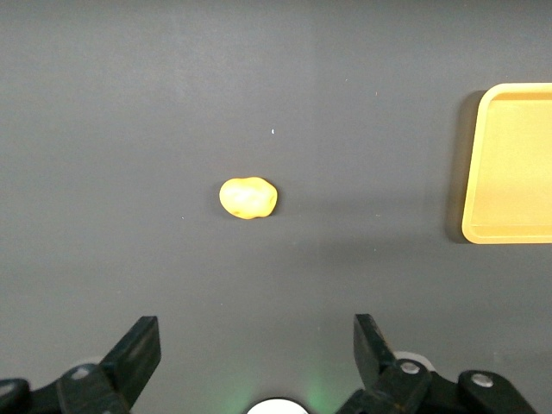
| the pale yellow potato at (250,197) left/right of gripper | left |
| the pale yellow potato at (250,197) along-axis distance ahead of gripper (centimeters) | 36.9 |
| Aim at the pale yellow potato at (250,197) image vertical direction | up |
